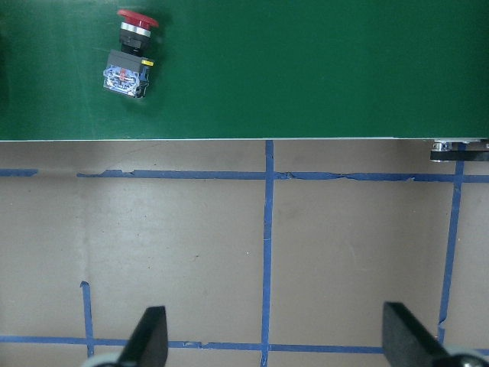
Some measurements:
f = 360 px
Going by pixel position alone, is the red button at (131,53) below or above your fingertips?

Above.

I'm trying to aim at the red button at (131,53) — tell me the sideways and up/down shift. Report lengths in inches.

Left by 5.1 inches and up by 6.5 inches.

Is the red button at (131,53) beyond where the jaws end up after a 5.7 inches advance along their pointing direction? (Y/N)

Y.

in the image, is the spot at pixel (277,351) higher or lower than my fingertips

Lower.

